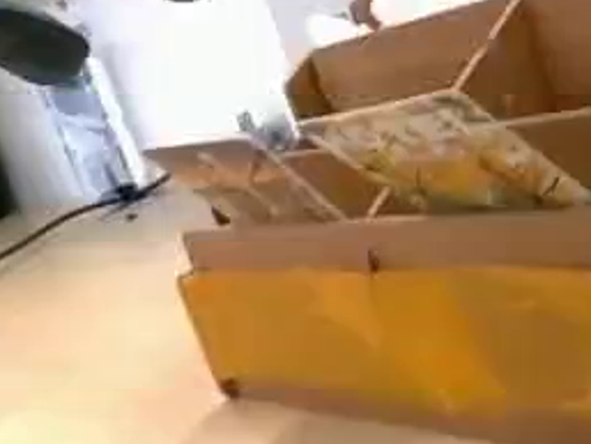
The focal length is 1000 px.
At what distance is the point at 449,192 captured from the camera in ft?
0.875

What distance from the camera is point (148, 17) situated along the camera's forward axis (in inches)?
38.96

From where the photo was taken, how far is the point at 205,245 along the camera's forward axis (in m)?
0.360

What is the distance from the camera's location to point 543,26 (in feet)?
1.183

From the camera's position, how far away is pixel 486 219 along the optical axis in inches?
10.33

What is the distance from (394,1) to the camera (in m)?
0.441

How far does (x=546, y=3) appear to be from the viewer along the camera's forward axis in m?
0.357

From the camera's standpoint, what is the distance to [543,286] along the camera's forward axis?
259 mm
